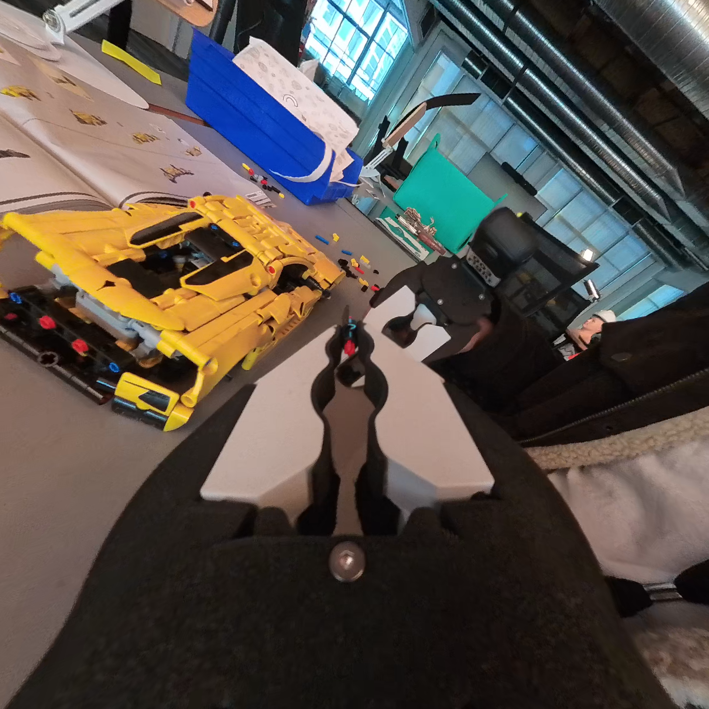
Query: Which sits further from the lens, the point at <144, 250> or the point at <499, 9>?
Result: point at <499, 9>
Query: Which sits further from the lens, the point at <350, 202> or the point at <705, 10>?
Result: point at <705, 10>
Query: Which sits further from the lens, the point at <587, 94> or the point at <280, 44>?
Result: point at <587, 94>
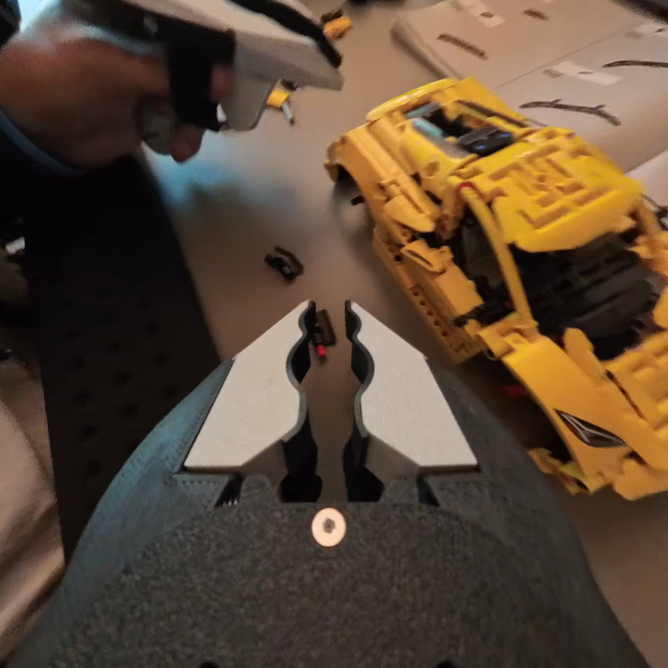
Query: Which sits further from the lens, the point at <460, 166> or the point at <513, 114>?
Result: point at <513, 114>
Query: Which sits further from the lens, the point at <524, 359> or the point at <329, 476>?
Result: point at <329, 476>
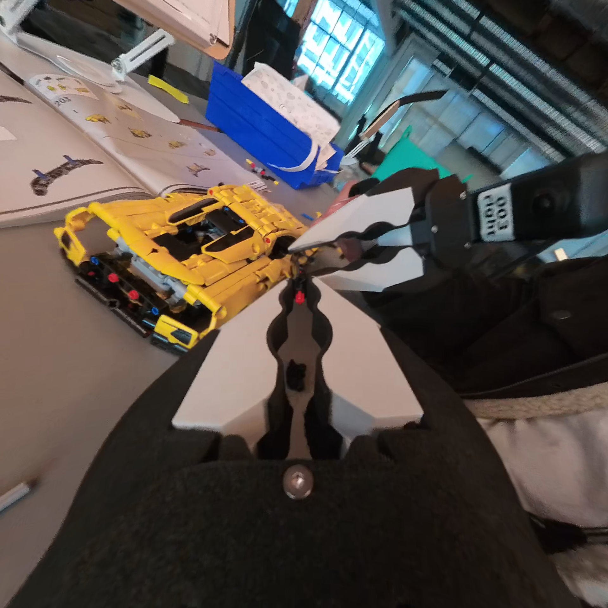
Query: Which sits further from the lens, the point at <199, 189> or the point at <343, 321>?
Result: point at <199, 189>
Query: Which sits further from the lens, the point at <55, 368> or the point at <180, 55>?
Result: point at <180, 55>
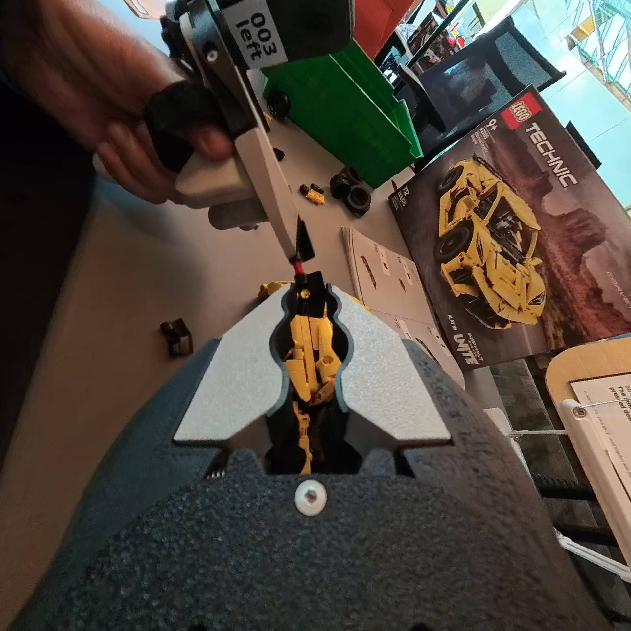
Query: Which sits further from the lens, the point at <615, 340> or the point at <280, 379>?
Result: point at <615, 340>
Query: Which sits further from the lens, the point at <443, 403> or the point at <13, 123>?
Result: point at <13, 123>
